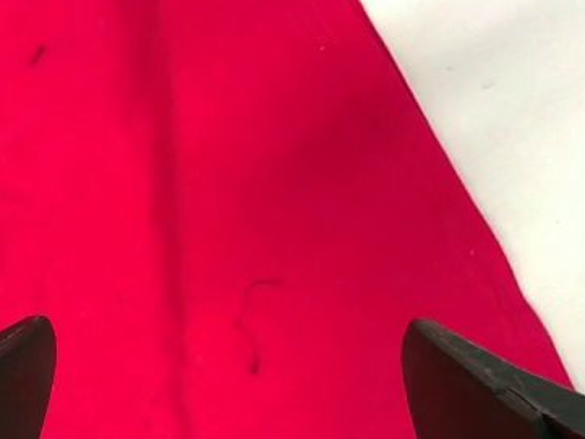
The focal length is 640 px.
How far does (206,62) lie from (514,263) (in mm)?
188

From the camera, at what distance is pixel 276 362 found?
0.333 meters

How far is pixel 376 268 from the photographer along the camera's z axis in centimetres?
33.3

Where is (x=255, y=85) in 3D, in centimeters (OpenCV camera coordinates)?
(-1.8, -6.5, 31.3)

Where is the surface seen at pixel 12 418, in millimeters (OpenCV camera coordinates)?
(-53, 38, 115)

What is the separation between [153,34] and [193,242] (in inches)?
4.04

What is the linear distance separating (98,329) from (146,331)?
2.5 centimetres

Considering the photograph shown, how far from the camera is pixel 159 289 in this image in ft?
1.050

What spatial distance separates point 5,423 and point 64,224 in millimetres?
209

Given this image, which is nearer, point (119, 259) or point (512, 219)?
point (119, 259)

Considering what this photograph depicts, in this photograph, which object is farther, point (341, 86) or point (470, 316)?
point (470, 316)

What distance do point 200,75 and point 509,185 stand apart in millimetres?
166

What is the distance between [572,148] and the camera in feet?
1.109

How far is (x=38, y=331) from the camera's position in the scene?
0.431 ft

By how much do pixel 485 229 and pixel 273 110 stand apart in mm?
124

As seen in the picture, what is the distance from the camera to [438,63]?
32.4 centimetres

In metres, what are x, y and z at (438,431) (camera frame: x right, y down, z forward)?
(0.028, 0.041, 0.124)

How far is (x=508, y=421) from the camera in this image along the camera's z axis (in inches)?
3.63

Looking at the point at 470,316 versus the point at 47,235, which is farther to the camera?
the point at 470,316

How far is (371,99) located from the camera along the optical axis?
12.63 inches

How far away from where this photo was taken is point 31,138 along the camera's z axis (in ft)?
0.990
